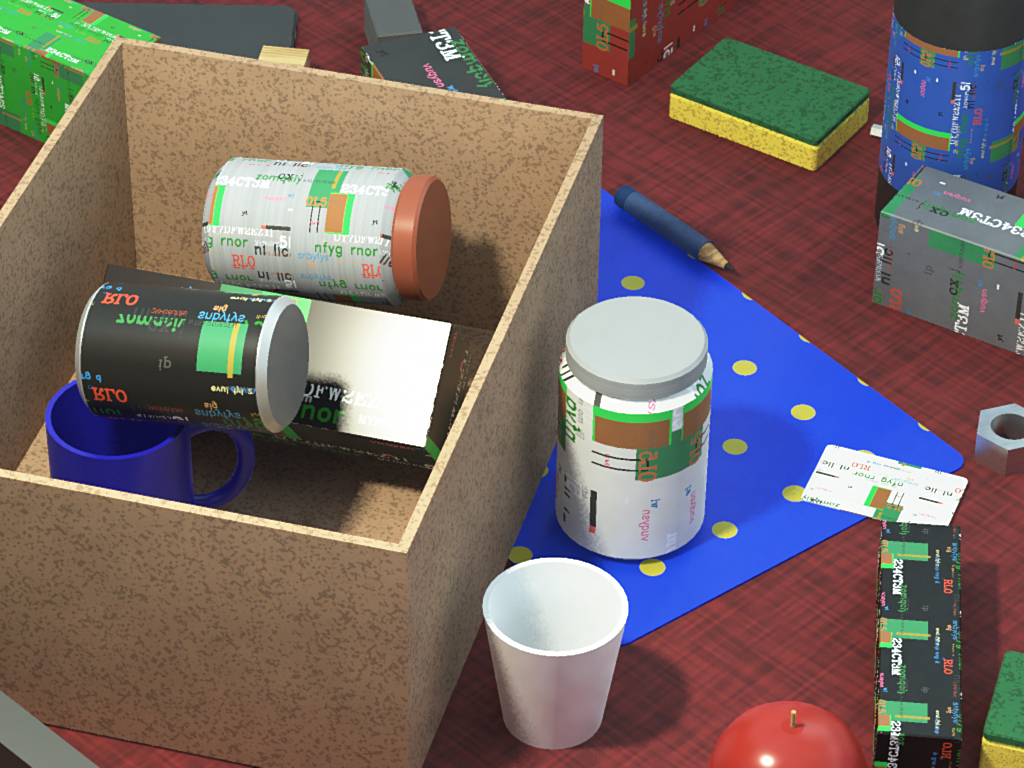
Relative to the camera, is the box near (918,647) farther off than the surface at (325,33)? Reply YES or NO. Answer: NO.
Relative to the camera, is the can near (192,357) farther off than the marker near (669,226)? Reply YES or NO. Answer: NO.
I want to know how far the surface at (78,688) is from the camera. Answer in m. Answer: Approximately 1.87 meters.
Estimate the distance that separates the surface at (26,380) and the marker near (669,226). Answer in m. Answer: Approximately 0.44 meters.
